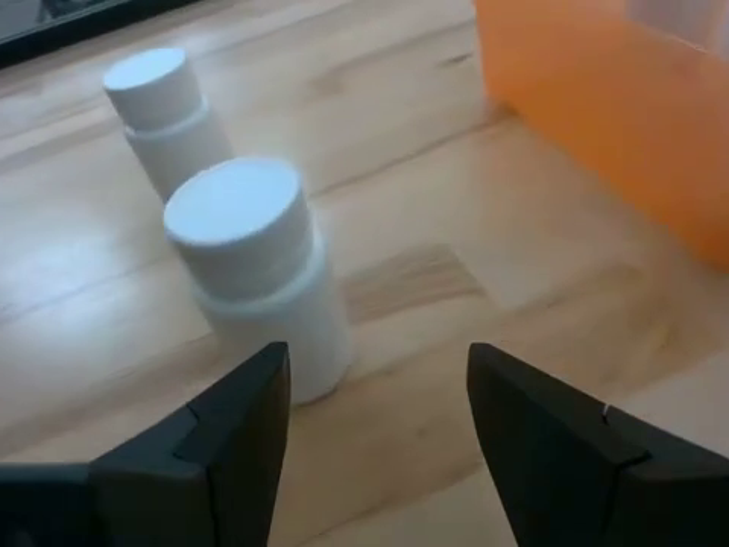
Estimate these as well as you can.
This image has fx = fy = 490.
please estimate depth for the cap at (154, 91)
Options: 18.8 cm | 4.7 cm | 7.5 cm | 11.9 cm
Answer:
18.8 cm
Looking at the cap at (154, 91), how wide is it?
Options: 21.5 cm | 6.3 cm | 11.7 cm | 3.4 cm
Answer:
3.4 cm
